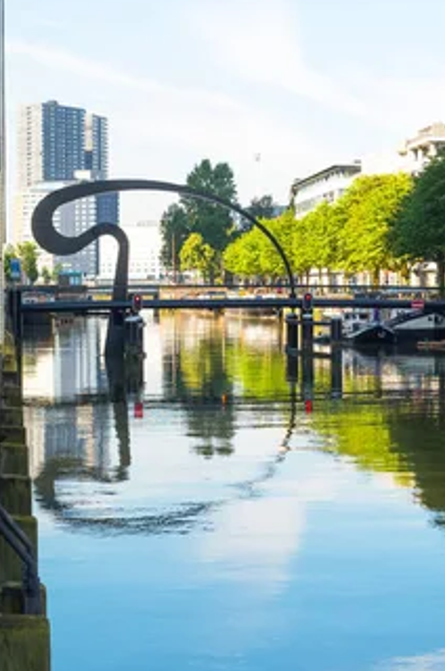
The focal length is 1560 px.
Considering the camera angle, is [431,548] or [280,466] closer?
[431,548]

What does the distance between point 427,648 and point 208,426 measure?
1416 inches

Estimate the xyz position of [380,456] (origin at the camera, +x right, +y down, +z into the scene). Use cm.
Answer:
(484, 369, 4778)

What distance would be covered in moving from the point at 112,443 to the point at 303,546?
72.7 feet

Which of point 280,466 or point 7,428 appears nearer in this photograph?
point 7,428

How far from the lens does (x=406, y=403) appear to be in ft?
226

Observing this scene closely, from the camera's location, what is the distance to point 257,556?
100.0 ft

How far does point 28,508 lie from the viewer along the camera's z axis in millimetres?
27271

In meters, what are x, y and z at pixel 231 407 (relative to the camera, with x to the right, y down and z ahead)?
(0.41, 3.10, 67.20)

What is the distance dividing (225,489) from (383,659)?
720 inches

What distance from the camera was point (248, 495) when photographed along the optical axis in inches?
1534

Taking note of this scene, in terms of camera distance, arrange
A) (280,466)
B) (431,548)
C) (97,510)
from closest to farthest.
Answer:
(431,548) → (97,510) → (280,466)

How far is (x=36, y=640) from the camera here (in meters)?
13.0

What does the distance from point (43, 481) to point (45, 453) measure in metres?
6.95

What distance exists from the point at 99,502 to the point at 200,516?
369 centimetres

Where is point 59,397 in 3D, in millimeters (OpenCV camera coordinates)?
(-7742, 2938, 75046)

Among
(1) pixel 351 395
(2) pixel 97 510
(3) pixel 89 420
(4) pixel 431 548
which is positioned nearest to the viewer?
(4) pixel 431 548

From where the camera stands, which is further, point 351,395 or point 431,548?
point 351,395

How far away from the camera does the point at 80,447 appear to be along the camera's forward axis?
51.9 meters

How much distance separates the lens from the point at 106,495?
39513 millimetres

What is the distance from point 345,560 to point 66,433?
93.7ft

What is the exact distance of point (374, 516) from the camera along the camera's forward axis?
35.3m

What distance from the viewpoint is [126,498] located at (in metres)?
39.1
